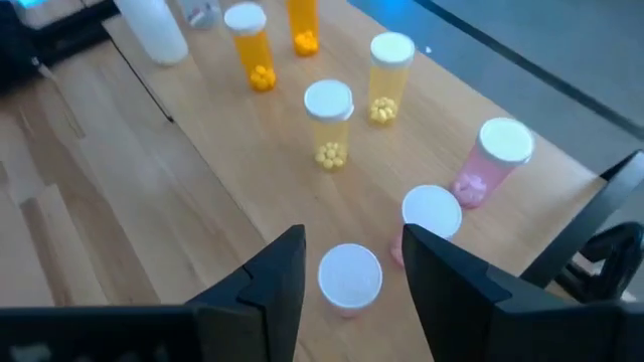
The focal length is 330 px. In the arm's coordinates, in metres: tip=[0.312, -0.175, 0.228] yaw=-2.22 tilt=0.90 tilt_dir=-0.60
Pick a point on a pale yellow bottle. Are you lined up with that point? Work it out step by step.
Pale yellow bottle: at (392, 44)
Where the gripper would land, going straight down: (357, 265)
Offset right in the image ≈ 0.026 m
Offset up in the image ≈ 0.130 m
Image right, in the arm's axes = (cos(yaw), sin(yaw)) = (cos(-2.22), sin(-2.22)) = (-0.605, -0.797)
Image up, in the arm's axes = (-sin(yaw), cos(yaw)) = (0.797, -0.605)
Move = offset right × image right + offset up × image up = 0.026 × (-0.605, -0.797) + 0.130 × (0.797, -0.605) = (0.088, -0.099) m
Target = tip + move = (0.312, -0.175) + (0.088, -0.099) = (0.400, -0.274) m
Distance to move = √(0.088² + (-0.099)²) = 0.132 m
Lined up (within 0.02 m)? 0.132 ≥ 0.02, so no
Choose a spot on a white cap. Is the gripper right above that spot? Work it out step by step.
White cap: at (433, 211)
Where the gripper would land, going straight down: (357, 265)
Offset right in the image ≈ 0.034 m
Offset up in the image ≈ 0.023 m
Image right, in the arm's axes = (cos(yaw), sin(yaw)) = (cos(-2.22), sin(-2.22)) = (-0.605, -0.797)
Image up, in the arm's axes = (-sin(yaw), cos(yaw)) = (0.797, -0.605)
Move = offset right × image right + offset up × image up = 0.034 × (-0.605, -0.797) + 0.023 × (0.797, -0.605) = (-0.002, -0.041) m
Target = tip + move = (0.312, -0.175) + (-0.002, -0.041) = (0.310, -0.216) m
Distance to move = √((-0.002)² + (-0.041)²) = 0.041 m
Lined up (within 0.02 m)? 0.041 ≥ 0.02, so no
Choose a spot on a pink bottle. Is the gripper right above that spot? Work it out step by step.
Pink bottle: at (501, 151)
Where the gripper would land, going straight down: (357, 265)
Offset right in the image ≈ 0.071 m
Offset up in the image ≈ 0.053 m
Image right, in the arm's axes = (cos(yaw), sin(yaw)) = (cos(-2.22), sin(-2.22)) = (-0.605, -0.797)
Image up, in the arm's axes = (-sin(yaw), cos(yaw)) = (0.797, -0.605)
Move = offset right × image right + offset up × image up = 0.071 × (-0.605, -0.797) + 0.053 × (0.797, -0.605) = (-0.001, -0.089) m
Target = tip + move = (0.312, -0.175) + (-0.001, -0.089) = (0.311, -0.264) m
Distance to move = √((-0.001)² + (-0.089)²) = 0.089 m
Lined up (within 0.02 m)? 0.089 ≥ 0.02, so no
